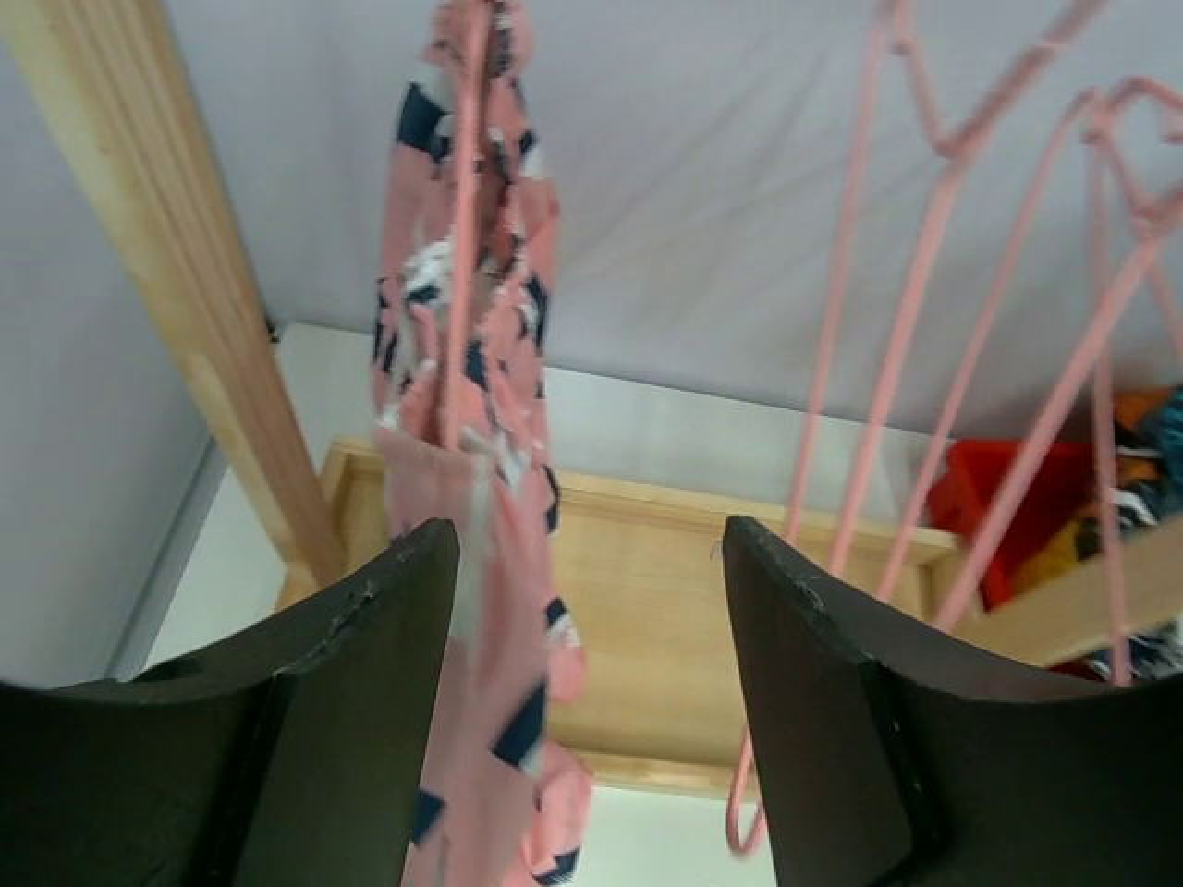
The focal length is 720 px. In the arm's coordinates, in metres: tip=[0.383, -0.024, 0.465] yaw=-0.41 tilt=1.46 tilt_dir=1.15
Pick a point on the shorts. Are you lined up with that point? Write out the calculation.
Shorts: pixel (466, 388)
Going straight down, the gripper lands at: (555, 642)
Gap right in the picture ≈ -0.031 m
Gap up in the picture ≈ 0.067 m
Picture right, in the arm's axes = (cos(yaw), sin(yaw)) = (cos(-0.41), sin(-0.41)) = (0.917, -0.399)
Picture up, in the arm's axes = (-sin(yaw), cos(yaw)) = (0.399, 0.917)
Move = gap right × picture right + gap up × picture up = -0.031 × (0.917, -0.399) + 0.067 × (0.399, 0.917) = (-0.002, 0.074) m
Goal = tip + move = (0.383, -0.024) + (-0.002, 0.074) = (0.381, 0.050) m
Distance to move = √((-0.002)² + 0.074²) = 0.074 m
Lined up (within 0.02 m)? 0.074 ≥ 0.02, so no
